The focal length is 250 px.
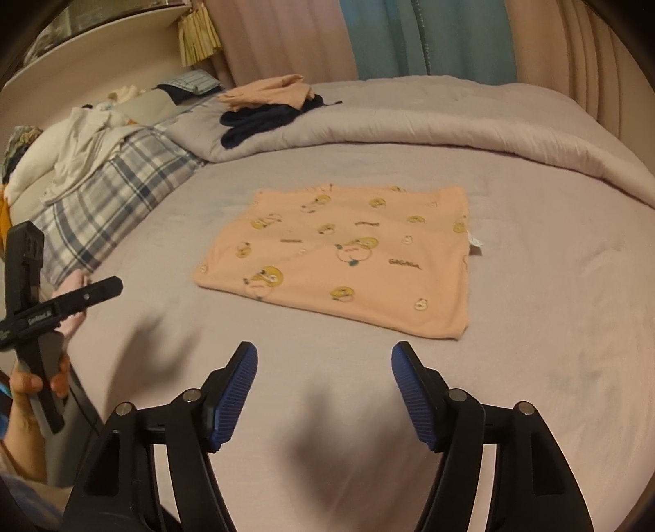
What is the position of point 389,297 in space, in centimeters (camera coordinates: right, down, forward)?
(6.1, 1.6, 25.4)

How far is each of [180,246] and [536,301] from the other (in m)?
0.573

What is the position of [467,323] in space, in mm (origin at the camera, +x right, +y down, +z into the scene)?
(130, 39, 211)

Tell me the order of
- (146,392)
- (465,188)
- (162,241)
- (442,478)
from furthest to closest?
1. (162,241)
2. (465,188)
3. (146,392)
4. (442,478)

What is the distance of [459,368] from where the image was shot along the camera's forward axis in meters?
0.189

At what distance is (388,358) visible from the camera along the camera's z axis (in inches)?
8.37

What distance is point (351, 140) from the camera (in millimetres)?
577

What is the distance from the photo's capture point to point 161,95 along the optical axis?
732mm

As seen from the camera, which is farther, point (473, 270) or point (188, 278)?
point (188, 278)

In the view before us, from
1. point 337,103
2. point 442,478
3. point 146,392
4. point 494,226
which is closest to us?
point 442,478

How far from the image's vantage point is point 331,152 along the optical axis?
0.561m

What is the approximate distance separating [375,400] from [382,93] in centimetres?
97.6

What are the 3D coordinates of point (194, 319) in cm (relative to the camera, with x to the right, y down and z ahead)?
(-17.5, 4.9, 29.6)

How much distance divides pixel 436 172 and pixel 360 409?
414 mm

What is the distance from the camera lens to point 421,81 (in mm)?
793

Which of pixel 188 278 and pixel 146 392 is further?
pixel 188 278

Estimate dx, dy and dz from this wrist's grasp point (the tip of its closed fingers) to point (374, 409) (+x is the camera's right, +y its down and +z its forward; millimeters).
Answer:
(36, 67, 56)

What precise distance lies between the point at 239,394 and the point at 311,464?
126 mm

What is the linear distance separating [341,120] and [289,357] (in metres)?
0.598

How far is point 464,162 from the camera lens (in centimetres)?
41.8

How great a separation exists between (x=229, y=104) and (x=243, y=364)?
0.786 meters

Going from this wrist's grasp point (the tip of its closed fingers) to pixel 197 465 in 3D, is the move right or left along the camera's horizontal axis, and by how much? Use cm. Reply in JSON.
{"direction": "left", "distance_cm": 3.5}

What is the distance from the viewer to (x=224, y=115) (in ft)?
2.016

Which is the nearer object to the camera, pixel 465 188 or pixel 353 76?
pixel 465 188

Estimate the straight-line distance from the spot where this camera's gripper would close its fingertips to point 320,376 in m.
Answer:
0.099

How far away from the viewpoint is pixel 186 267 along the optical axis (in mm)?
386

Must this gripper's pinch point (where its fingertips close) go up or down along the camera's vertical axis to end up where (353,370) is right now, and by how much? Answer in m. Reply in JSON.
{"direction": "down", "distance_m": 0.041}
